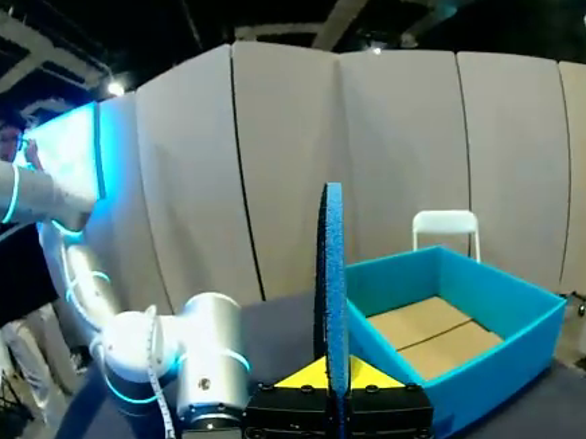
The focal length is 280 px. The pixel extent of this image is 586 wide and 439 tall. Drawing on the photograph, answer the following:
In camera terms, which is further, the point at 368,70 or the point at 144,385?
the point at 368,70

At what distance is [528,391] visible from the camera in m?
0.26

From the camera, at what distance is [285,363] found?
50.4 centimetres

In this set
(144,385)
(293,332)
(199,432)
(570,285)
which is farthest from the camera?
(570,285)

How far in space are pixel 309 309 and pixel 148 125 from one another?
1.59 m

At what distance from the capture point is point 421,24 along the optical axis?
3696 millimetres

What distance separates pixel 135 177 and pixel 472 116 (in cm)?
226.8

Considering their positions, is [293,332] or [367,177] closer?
[293,332]

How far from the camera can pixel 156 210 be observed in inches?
67.84

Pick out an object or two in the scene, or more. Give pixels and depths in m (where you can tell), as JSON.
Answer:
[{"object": "insole", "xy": [332, 287]}, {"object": "shoebox", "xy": [504, 353], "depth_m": 0.239}]

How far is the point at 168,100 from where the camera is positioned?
1.51 m

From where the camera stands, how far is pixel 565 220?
1.32 m

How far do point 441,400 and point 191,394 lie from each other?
282 millimetres

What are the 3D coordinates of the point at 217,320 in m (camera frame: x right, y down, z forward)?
(-0.107, 0.132, 0.359)

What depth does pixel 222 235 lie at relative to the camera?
1.56m

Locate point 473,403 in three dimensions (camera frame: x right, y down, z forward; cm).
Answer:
(21.9, 22.8, 24.4)

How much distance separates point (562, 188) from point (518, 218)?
43.7cm

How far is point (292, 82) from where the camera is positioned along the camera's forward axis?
1.53 m
